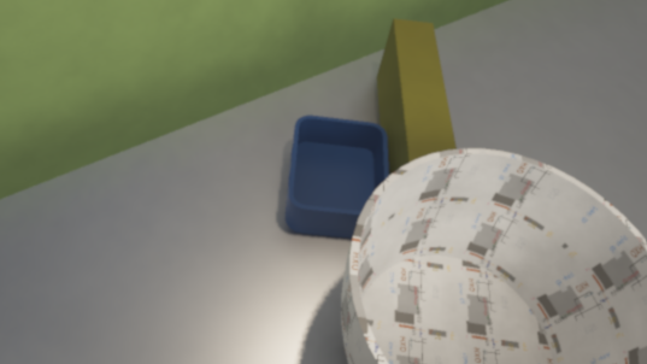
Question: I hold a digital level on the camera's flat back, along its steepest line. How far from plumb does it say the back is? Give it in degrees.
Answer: roughly 54°

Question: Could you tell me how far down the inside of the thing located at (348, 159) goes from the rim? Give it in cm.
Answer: roughly 3.6 centimetres

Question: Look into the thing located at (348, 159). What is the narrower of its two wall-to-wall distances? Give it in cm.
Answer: roughly 8.2 centimetres

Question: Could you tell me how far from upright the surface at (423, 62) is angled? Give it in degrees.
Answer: roughly 90°

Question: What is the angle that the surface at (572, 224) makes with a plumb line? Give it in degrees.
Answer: roughly 5°

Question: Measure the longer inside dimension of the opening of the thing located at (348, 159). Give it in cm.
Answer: roughly 10.1 centimetres

